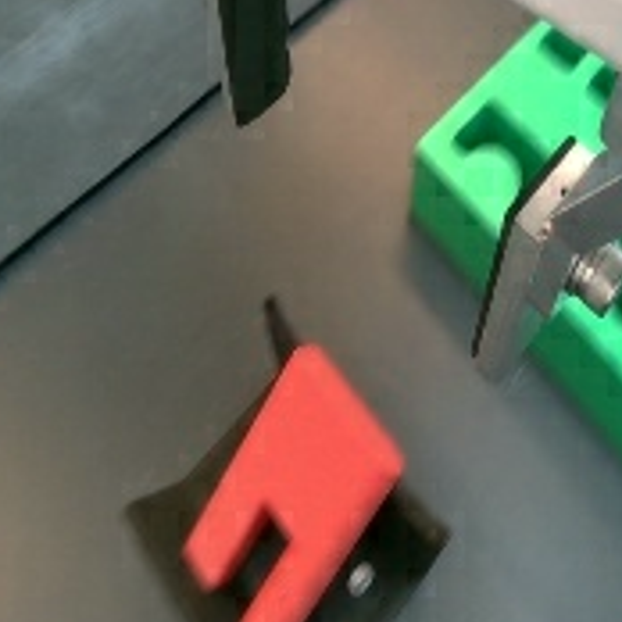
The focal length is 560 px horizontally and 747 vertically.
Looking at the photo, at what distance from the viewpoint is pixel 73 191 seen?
38.9cm

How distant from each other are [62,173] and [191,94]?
0.099m

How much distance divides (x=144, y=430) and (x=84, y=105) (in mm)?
174

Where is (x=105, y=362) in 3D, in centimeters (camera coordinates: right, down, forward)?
(-12.8, 2.4, 35.4)

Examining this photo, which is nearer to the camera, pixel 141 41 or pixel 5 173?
pixel 5 173

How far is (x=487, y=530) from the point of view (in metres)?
0.306

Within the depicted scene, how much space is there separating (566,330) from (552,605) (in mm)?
112

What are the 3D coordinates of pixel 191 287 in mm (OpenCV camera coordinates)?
(-78, -12, 370)

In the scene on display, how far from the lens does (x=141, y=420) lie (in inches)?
13.40

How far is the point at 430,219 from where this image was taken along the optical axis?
0.366 meters

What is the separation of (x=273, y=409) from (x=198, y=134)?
0.213 meters

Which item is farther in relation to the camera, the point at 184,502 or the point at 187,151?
the point at 187,151

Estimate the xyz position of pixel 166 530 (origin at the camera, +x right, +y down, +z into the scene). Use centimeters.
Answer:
(-7.4, 8.4, 28.9)

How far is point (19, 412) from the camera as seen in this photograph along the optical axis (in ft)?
1.136

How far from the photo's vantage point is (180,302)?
0.366 meters

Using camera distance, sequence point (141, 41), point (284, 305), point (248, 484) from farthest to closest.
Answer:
1. point (141, 41)
2. point (284, 305)
3. point (248, 484)

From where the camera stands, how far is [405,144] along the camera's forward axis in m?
0.402

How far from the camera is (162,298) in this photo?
0.368 m

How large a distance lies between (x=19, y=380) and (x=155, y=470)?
0.330 feet

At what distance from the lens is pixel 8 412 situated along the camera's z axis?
13.63 inches

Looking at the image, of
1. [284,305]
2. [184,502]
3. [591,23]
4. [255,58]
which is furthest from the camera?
[284,305]

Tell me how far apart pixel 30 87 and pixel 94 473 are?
0.638 feet

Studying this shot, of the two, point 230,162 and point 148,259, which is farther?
point 230,162
